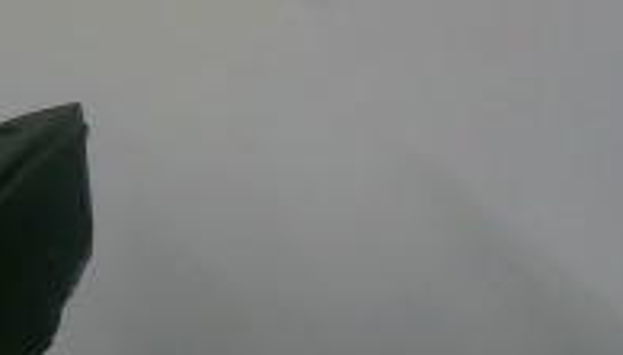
depth order the surface at <464, 71> vs the surface at <292, 190> - farther	surface at <464, 71>
real distance the surface at <512, 177> to the surface at <563, 177> (centimeters)	1.5
depth reading for the surface at <43, 247> (centimeters)	7.7
direct distance the surface at <142, 299>–the surface at <321, 238> (centimeters)	4.6
the surface at <142, 299> camera depth (centimeters)	16.4
the surface at <563, 177> depth (centimeters)	19.8
the surface at <321, 238> observed depth (centimeters)	17.8
the surface at <512, 177> distance from lens (centimeters)	19.6
